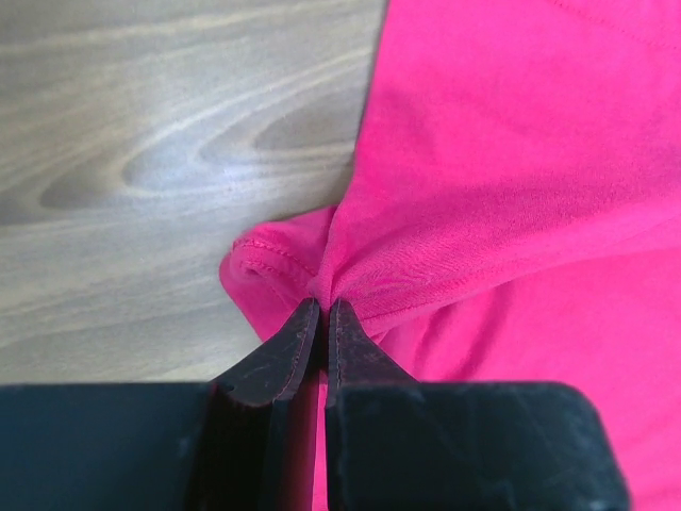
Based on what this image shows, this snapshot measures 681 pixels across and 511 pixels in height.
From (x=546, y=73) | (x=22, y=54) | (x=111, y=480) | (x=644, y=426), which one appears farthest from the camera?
(x=644, y=426)

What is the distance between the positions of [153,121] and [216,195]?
38mm

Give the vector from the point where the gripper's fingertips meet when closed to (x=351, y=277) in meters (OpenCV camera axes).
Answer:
(0.009, -0.010, 0.010)

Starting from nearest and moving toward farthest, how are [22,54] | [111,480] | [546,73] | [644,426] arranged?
1. [111,480]
2. [22,54]
3. [546,73]
4. [644,426]

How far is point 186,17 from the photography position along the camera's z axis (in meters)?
0.163

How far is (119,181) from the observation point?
0.572ft

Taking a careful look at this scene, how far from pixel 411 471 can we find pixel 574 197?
0.189 meters

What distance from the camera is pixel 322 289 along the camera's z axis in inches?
5.87

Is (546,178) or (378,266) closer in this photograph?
(378,266)

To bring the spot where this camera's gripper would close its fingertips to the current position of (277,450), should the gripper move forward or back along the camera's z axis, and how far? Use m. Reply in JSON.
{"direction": "back", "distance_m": 0.086}

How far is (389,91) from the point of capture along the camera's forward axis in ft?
0.579

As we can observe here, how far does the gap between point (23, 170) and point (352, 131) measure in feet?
0.450

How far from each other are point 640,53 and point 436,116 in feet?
0.316

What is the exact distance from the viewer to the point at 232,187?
180 mm

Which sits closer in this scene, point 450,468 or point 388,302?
point 450,468

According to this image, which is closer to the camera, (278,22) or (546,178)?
(278,22)

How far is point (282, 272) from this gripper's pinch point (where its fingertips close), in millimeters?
32

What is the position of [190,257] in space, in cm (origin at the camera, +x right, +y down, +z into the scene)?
(-6.8, -0.2, 18.5)

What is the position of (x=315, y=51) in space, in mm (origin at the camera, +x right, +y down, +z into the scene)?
(-12, -87, 171)

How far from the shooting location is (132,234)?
0.590 feet

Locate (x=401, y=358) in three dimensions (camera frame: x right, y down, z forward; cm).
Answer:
(2.8, 4.7, 20.1)

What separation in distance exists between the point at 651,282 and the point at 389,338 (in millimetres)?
141

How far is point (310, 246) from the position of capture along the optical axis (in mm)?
175

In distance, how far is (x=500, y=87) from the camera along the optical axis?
0.182 m

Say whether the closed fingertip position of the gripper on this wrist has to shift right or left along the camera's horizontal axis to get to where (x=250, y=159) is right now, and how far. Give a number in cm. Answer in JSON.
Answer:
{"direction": "left", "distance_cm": 3.4}

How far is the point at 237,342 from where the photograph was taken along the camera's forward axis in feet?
0.644

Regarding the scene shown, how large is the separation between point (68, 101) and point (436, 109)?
151 millimetres
